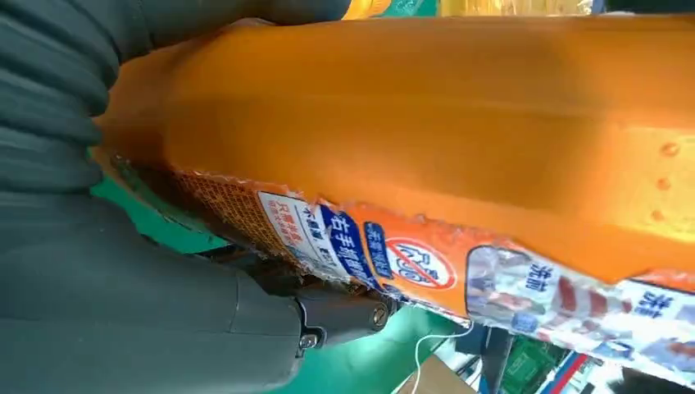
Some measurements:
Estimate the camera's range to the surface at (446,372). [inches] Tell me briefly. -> Approximately 28.8 in.
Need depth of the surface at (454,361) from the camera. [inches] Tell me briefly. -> That's 33.3 in.
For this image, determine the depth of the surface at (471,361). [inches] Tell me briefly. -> Somewhere near 36.6 in.
